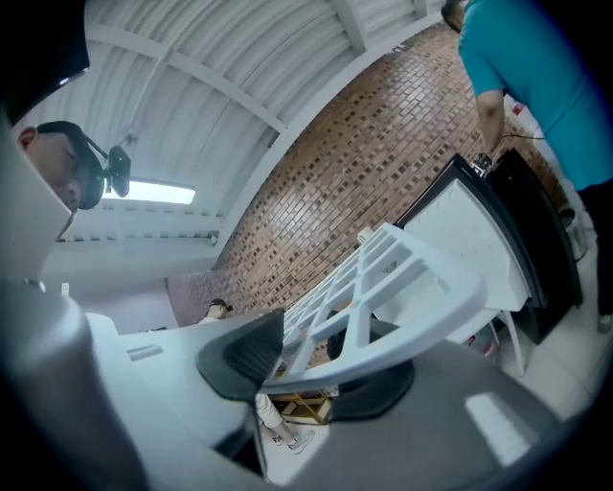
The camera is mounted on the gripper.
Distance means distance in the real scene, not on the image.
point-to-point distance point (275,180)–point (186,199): 92.0 centimeters
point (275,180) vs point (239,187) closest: Point (275,180)
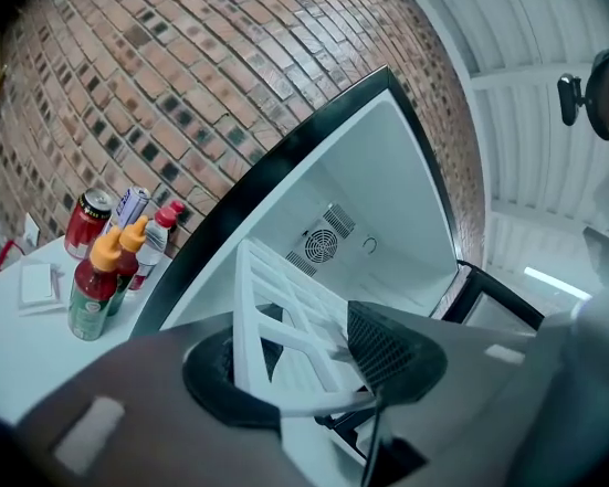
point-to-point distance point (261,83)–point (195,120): 19.9 centimeters
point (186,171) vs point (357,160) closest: Point (357,160)
